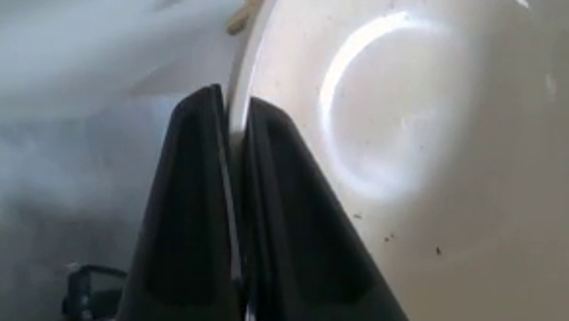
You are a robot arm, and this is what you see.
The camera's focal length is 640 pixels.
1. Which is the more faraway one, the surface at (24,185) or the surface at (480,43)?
The surface at (24,185).
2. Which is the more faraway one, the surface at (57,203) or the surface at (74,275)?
The surface at (57,203).
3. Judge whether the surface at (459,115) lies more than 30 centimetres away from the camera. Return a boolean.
False
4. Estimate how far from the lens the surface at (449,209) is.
About 20.1 centimetres.
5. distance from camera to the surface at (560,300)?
About 19.4 centimetres.
